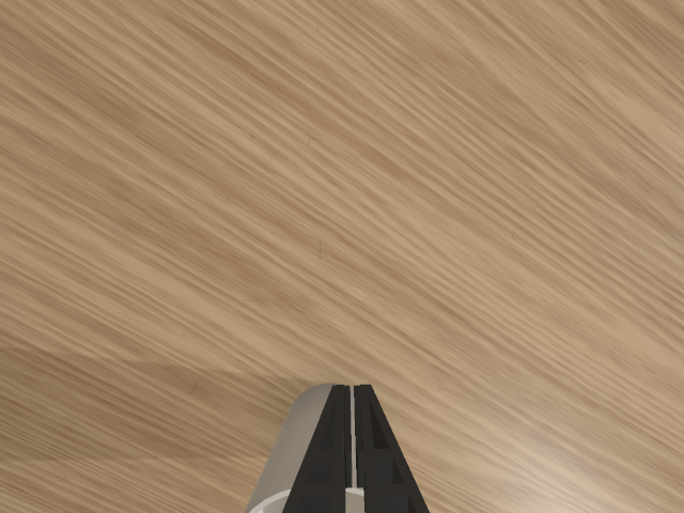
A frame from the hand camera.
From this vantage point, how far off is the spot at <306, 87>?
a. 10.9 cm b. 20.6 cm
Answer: b.
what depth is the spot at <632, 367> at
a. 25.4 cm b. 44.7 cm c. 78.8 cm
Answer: a.
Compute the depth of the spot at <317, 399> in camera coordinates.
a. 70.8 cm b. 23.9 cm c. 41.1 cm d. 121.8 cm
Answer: b.
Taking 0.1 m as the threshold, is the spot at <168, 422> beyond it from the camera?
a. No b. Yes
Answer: b.
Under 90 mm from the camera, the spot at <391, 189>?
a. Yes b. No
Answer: b.
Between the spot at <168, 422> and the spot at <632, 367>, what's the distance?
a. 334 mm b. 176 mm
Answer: a.
